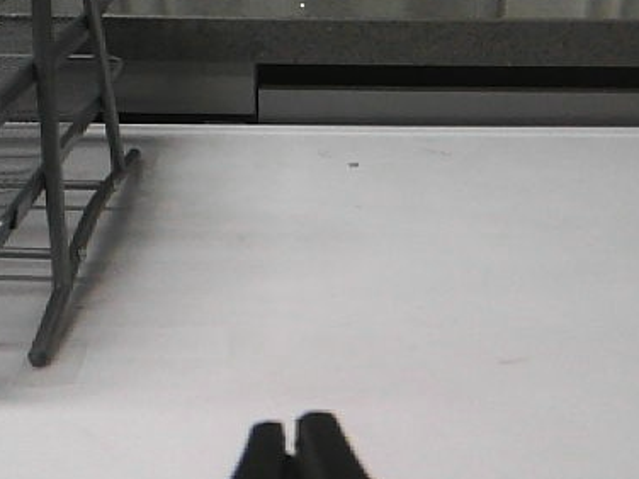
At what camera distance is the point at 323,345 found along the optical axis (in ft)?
1.486

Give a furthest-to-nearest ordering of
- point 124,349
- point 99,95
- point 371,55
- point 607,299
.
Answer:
1. point 371,55
2. point 99,95
3. point 607,299
4. point 124,349

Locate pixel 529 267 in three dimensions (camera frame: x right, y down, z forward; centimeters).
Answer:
(13.3, 1.8, 53.4)

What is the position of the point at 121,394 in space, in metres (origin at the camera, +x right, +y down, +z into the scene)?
(-0.099, 0.078, 0.412)

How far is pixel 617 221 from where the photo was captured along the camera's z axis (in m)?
0.595

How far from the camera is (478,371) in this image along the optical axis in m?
0.436

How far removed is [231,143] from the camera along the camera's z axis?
709 mm

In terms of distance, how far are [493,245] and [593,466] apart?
209 millimetres

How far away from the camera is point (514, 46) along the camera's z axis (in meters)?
0.705

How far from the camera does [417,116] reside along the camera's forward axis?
74.3cm

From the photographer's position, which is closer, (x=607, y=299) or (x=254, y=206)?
(x=607, y=299)

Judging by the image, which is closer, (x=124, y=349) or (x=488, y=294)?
(x=124, y=349)

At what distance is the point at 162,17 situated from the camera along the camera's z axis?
69.9cm

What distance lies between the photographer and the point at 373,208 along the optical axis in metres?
0.607

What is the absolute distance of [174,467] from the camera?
369 millimetres

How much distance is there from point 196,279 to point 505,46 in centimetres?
35.4

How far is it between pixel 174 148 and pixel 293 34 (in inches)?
5.45

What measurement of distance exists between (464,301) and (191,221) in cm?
20.2

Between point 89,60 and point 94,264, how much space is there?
163 millimetres

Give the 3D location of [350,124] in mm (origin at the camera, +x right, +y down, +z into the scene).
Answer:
(28, -103, 750)

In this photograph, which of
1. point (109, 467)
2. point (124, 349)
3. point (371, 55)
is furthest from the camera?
point (371, 55)

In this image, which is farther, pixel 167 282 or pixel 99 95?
pixel 99 95

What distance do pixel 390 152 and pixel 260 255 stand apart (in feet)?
0.677
